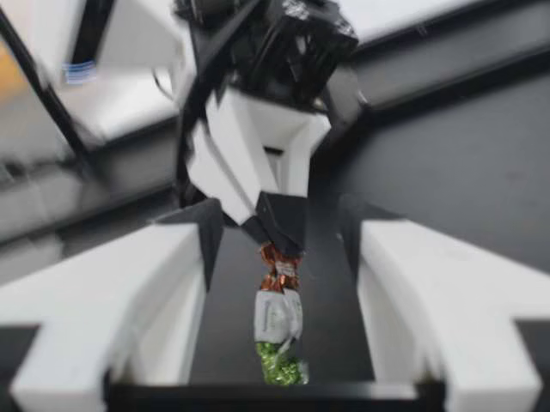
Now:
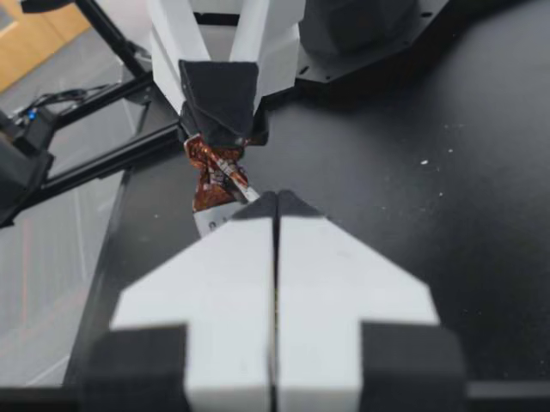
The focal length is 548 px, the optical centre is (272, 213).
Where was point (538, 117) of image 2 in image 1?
[431, 208]
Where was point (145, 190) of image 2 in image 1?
hidden
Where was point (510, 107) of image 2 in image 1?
[410, 199]
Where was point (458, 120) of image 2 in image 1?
[370, 208]
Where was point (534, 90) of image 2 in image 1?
[427, 187]
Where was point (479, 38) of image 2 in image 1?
[386, 145]
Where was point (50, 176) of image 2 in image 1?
out of view
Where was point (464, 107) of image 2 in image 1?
[375, 198]
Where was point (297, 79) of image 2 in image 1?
hidden
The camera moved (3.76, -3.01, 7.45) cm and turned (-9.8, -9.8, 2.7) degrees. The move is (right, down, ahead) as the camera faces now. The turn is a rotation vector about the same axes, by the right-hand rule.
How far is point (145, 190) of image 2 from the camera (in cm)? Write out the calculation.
In image 1: hidden, so can't triangulate
Depth ≈ 65.8 cm
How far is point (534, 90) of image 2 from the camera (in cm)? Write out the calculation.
In image 1: (427, 187)
Lens distortion: small
Without the rotation = (427, 187) rotated by (9.8, 9.8, -2.7) degrees = (536, 76)
Disparity in y = 76 - 90 = -14 px
Pixels from centre = 76 - 213 = -137 px
Depth = (focal length × move down - pixels from centre × move ahead) / disparity = (548 × (-3.01) - (-137) × 7.45) / (-14) = (-1649.48 - (-1020.65)) / (-14) = -628.83 / (-14) = 44.9 cm
